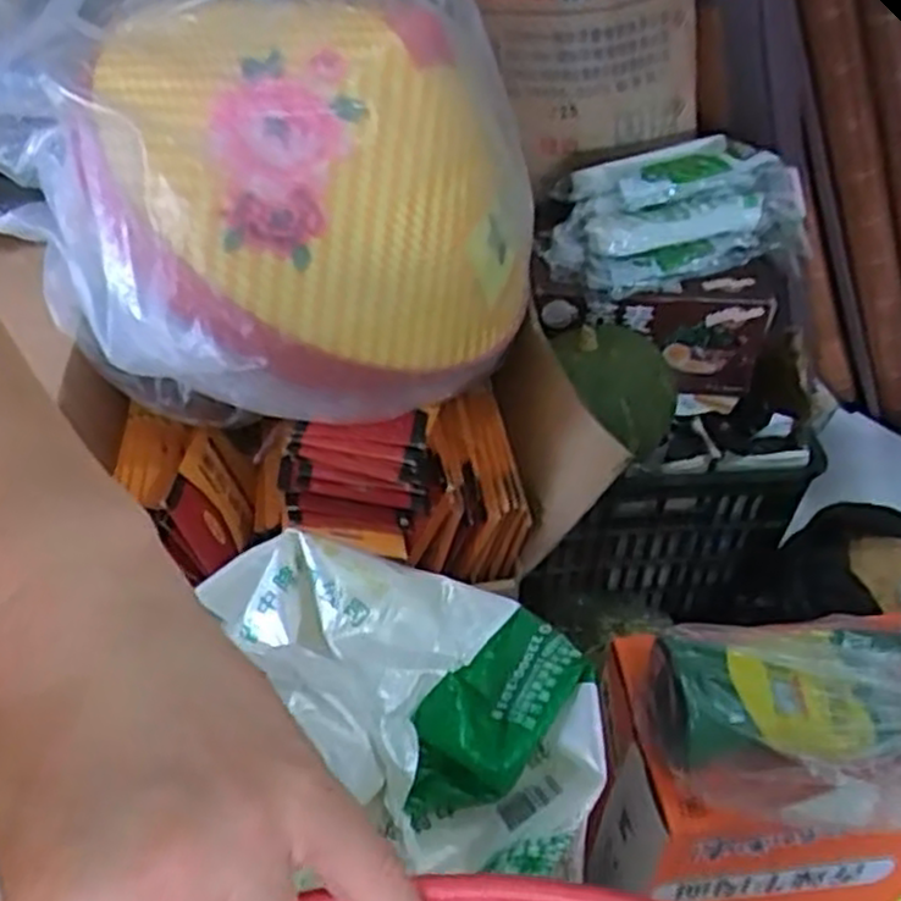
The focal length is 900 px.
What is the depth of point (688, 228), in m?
0.91
